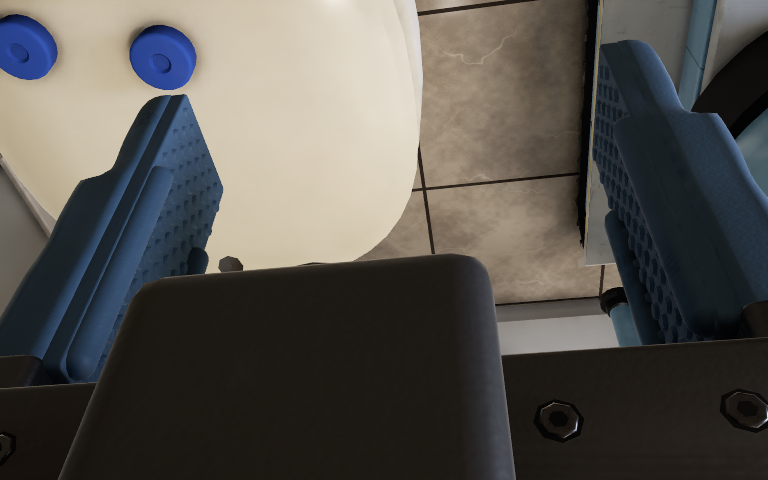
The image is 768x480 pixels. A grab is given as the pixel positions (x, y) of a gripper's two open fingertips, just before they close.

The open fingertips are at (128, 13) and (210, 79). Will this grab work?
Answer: Yes

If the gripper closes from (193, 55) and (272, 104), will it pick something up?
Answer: No

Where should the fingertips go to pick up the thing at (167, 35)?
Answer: [[121, 28], [207, 77]]

